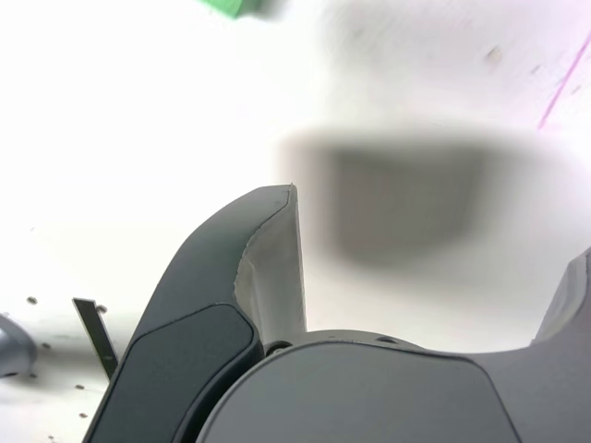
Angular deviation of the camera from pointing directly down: 35 degrees
